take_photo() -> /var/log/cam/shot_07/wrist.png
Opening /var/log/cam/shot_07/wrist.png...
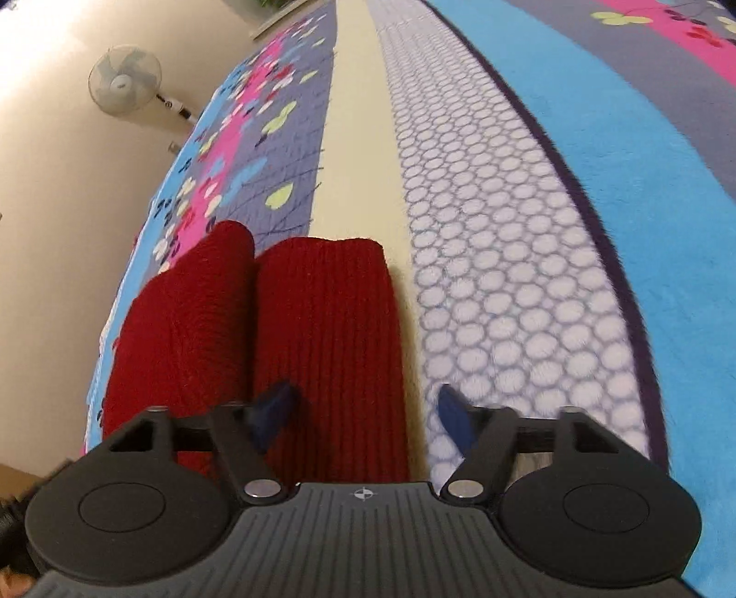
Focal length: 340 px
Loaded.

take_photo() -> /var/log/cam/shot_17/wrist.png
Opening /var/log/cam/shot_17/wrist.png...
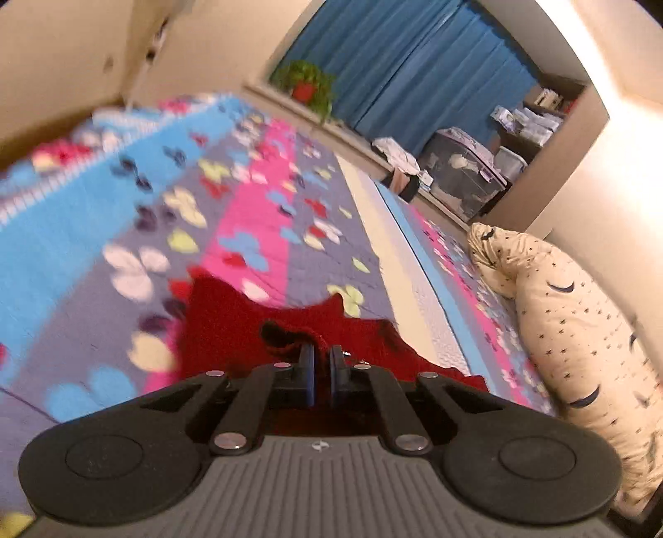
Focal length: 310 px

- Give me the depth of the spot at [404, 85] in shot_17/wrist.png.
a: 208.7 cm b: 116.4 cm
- a
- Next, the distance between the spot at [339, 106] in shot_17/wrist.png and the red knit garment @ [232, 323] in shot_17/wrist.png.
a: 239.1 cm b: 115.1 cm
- a
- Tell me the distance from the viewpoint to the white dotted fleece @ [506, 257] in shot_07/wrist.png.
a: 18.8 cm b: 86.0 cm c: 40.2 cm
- a
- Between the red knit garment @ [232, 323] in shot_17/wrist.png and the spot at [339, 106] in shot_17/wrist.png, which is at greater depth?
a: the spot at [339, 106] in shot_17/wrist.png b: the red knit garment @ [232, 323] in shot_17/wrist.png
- a
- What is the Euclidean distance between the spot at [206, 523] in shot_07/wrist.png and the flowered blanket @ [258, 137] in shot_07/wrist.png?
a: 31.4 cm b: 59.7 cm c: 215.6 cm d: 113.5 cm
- b
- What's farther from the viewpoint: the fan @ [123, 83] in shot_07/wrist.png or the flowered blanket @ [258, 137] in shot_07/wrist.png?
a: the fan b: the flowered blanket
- a
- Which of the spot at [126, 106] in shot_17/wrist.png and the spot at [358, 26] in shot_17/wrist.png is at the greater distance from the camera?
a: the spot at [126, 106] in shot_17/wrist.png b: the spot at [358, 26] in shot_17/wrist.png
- b
